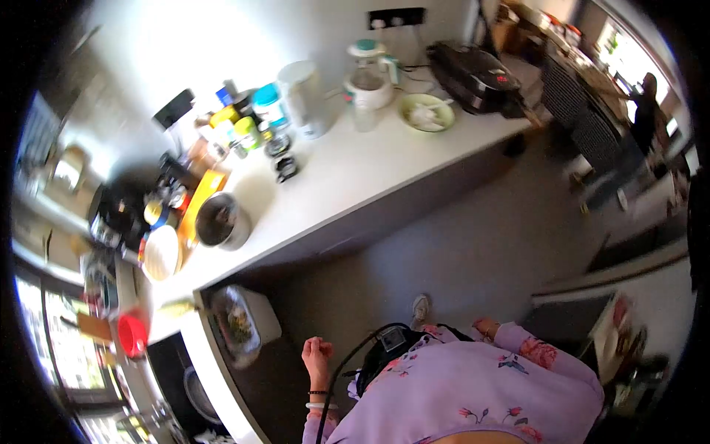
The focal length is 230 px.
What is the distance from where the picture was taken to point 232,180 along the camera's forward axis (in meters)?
0.746

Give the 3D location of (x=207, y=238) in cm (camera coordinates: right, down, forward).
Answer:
(-51.7, 4.8, 64.3)

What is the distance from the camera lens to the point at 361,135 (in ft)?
2.580

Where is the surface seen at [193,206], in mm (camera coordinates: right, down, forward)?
(-649, -68, 710)

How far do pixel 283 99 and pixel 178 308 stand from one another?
865 millimetres

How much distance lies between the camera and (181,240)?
2.168 ft

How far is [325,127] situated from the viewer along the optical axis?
78.3 cm

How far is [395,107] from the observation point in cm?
72.8

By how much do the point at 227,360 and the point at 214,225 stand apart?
1.580 ft

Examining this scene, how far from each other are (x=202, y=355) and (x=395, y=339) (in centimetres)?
65.8

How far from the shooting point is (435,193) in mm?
1337

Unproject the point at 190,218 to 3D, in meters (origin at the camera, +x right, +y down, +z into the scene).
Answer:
(-0.651, -0.023, 0.691)

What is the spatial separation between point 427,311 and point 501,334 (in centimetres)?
106.9

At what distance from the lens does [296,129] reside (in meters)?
0.746

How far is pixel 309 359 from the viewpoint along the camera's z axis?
0.473m

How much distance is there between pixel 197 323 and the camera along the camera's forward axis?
0.574 metres

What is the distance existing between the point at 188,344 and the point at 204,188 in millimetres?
598
